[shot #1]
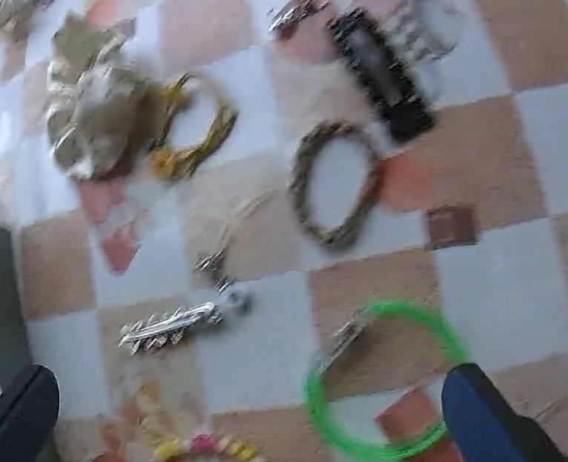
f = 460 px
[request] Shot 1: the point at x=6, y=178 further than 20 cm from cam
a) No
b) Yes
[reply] b
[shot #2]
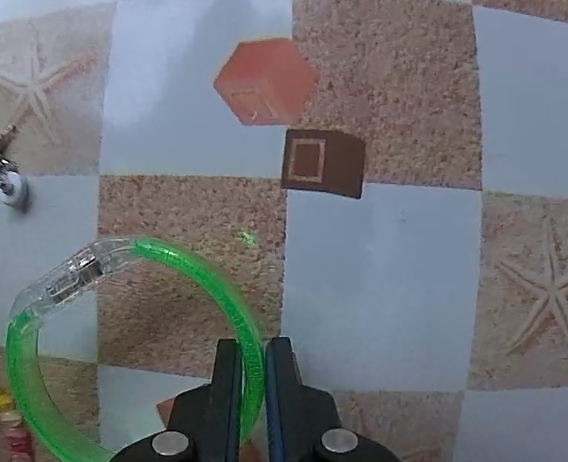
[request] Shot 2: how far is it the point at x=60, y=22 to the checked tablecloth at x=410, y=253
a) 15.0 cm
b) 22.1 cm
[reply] a
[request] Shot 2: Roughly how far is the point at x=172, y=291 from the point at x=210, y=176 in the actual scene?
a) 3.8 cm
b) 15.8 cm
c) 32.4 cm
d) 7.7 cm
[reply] a
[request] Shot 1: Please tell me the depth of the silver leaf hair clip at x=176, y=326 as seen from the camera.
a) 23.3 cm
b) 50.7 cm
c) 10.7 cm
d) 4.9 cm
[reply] a
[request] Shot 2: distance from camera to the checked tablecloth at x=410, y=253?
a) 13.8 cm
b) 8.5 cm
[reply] a
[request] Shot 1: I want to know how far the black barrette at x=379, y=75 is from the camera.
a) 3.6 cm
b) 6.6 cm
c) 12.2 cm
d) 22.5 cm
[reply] d
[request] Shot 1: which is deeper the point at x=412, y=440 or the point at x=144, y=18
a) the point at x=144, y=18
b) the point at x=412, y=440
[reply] a
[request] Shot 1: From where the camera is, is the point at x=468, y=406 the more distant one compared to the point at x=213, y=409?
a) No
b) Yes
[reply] a
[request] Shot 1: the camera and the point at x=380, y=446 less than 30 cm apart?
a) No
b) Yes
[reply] b
